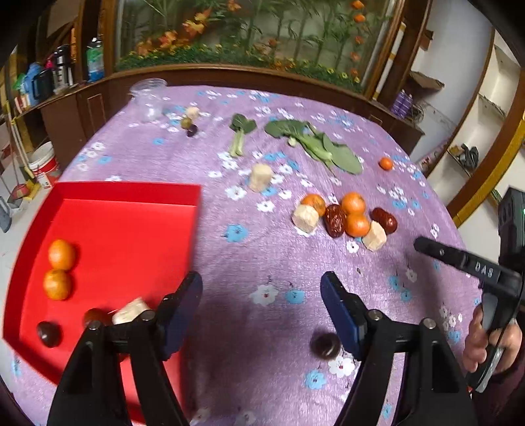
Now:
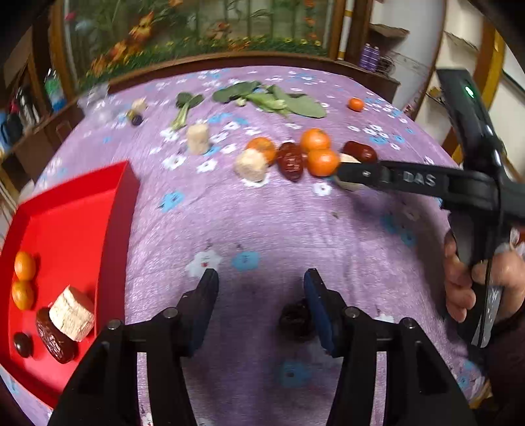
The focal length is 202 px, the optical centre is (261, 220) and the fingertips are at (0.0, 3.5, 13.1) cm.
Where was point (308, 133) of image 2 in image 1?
[350, 196]
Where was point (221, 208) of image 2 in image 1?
[278, 250]
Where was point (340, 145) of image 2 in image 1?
[370, 207]
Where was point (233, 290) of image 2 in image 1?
[283, 316]
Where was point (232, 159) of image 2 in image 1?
[287, 205]
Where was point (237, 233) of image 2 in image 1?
[289, 274]
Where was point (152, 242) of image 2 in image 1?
[218, 268]
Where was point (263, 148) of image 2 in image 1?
[317, 206]
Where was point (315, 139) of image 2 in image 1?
[355, 203]
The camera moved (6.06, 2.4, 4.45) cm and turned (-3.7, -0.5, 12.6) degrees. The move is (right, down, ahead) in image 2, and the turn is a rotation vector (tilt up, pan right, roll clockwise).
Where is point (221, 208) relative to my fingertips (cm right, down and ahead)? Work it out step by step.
Match in image 1: (278, 250)
Lens distortion: small
Without the rotation = (278, 250) rotated by (3.7, 0.5, -12.6) degrees = (284, 232)
Parallax in x = 284 − 221 = 63 px
Pixels from centre = 284 − 261 = 23 px
Depth = (focal length × move right − pixels from centre × move ahead) ÷ parallax = (202 × 6.06 − 23 × 4.45) ÷ 63 = (1224.12 − 102.35) ÷ 63 = 1121.77 ÷ 63 = 17.8 cm
Right of the camera = (x − centre x) × depth ÷ focal length = (221 − 261) × 17.8 ÷ 202 = -3.5 cm
Down from the camera = (y − centre y) × depth ÷ focal length = (208 − 220) × 17.8 ÷ 202 = -1.1 cm
Offset = (right, down, depth) − fingertips = (-3.5, -1.1, 17.8) − (0.0, 3.5, 13.1) = (-3.5, -4.6, 4.7) cm
If I closed now, would that point be between the fingertips? no
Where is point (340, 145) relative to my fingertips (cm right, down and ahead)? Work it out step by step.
Match in image 1: (370, 207)
Lens distortion: too large to triangulate
Depth by eye ≈ 25.0 cm
Right of the camera ≈ 10.9 cm
Down from the camera ≈ -10.5 cm
Offset = (right, down, depth) − fingertips = (10.9, -10.5, 25.0) − (0.0, 3.5, 13.1) = (10.9, -14.0, 11.9) cm
If I closed now, would that point be between the fingertips? no
